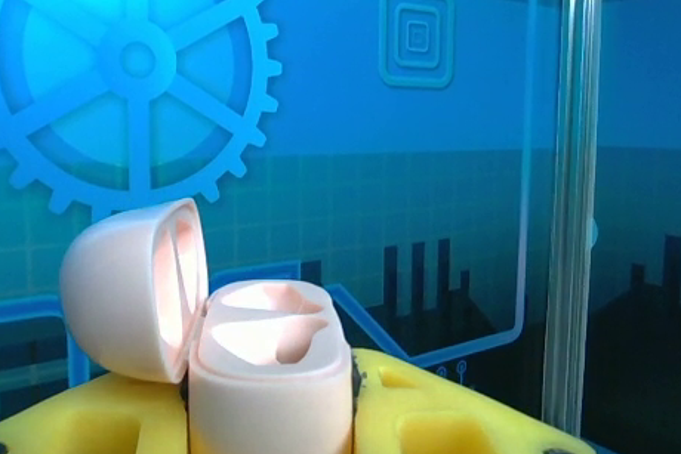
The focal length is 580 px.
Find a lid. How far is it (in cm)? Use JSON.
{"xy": [135, 274], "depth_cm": 7.3}
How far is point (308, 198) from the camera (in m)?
0.599
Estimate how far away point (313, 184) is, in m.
0.601
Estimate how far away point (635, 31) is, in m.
0.725
